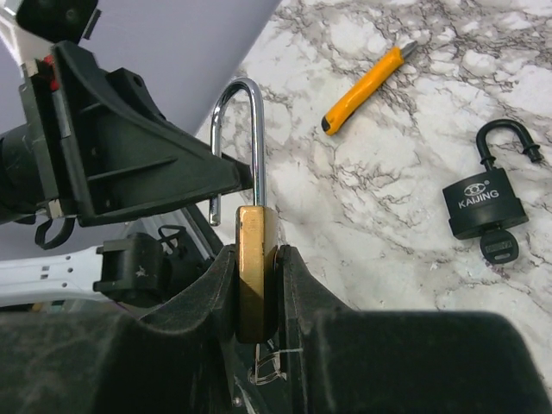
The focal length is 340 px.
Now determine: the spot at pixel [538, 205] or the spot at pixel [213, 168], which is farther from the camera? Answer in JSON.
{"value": "spot at pixel [538, 205]"}
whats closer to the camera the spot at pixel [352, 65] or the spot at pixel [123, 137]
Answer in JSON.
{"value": "spot at pixel [123, 137]"}
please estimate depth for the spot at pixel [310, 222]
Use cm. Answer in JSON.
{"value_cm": 42.6}
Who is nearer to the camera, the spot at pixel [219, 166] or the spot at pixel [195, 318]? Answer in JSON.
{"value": "spot at pixel [195, 318]"}
